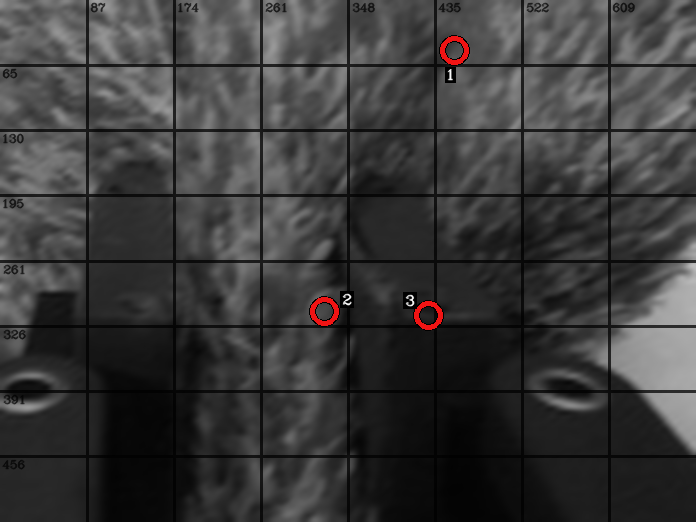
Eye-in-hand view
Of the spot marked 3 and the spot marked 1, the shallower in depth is the spot marked 3.
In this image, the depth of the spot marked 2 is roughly 3.5 inches.
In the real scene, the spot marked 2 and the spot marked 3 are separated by 0.6 inches, point to point.
